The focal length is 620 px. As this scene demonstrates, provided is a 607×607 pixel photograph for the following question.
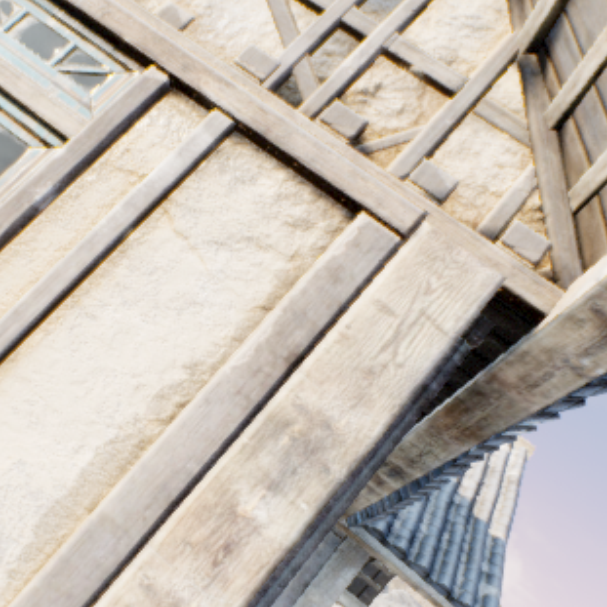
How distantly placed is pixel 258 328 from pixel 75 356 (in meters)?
0.61

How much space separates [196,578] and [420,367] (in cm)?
99

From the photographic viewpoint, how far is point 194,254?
219cm

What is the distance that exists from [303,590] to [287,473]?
459 cm

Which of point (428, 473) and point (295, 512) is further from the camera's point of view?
point (428, 473)

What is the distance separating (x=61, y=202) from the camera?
2.20 metres

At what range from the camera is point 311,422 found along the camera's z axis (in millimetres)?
1980

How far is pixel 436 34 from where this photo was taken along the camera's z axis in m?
2.93

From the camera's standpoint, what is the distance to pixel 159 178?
2257mm

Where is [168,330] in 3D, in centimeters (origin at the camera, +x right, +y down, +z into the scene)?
(-45, 9, 205)

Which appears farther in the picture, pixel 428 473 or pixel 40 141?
pixel 428 473

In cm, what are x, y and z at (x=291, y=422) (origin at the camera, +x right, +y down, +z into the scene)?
(-4, 38, 197)

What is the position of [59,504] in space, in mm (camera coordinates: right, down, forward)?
(-738, 606, 1740)

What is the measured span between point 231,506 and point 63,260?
99 cm

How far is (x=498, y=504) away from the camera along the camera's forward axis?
7583 mm

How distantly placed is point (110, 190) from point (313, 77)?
0.97 meters

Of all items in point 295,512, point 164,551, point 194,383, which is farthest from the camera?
point 194,383

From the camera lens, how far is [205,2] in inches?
112

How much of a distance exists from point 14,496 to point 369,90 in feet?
6.76

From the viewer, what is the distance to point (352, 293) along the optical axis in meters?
2.16

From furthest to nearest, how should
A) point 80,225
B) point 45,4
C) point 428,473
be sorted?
point 428,473 > point 45,4 > point 80,225

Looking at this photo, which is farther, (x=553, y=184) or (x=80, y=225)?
(x=553, y=184)

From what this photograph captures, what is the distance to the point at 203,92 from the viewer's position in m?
2.43
